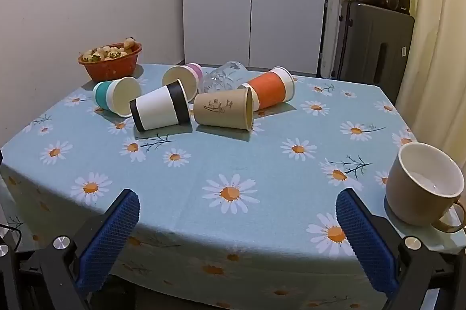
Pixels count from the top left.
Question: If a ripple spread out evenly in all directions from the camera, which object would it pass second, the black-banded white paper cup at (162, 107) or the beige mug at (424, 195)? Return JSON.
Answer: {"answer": "the black-banded white paper cup"}

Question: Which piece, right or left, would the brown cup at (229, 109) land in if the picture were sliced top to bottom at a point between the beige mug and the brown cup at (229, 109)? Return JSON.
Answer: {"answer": "left"}

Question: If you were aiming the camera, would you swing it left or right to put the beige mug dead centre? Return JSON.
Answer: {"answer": "right"}

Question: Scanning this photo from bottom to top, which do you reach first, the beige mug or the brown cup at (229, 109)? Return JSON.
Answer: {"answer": "the beige mug"}

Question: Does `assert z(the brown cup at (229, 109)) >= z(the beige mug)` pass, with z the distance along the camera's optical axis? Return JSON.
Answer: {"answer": "yes"}

